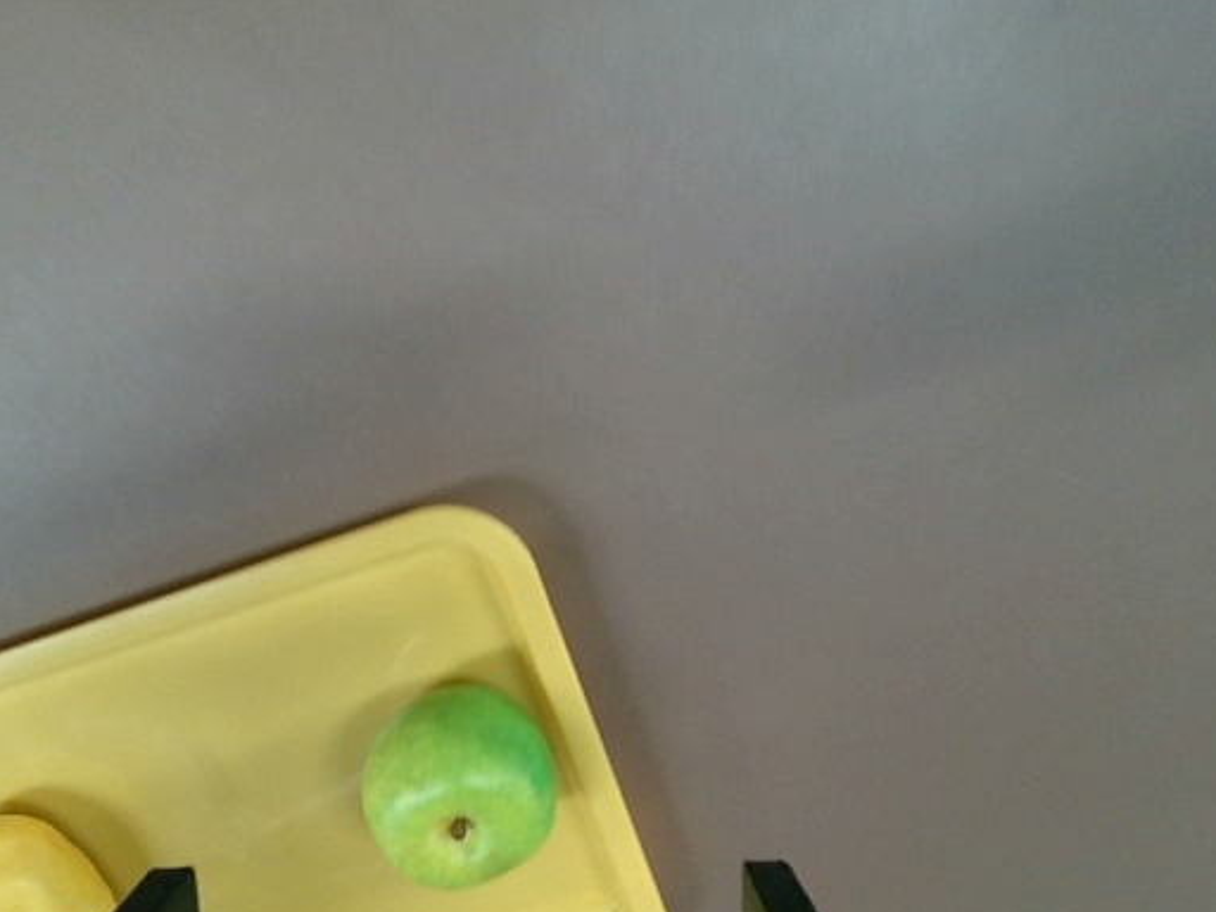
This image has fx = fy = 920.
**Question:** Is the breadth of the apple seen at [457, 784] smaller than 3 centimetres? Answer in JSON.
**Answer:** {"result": false}

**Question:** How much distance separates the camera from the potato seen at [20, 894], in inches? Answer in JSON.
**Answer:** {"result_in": 16.2}

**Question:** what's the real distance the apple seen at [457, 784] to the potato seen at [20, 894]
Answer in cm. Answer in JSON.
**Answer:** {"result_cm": 21.8}

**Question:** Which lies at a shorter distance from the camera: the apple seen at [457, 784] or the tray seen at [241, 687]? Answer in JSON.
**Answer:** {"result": "apple"}

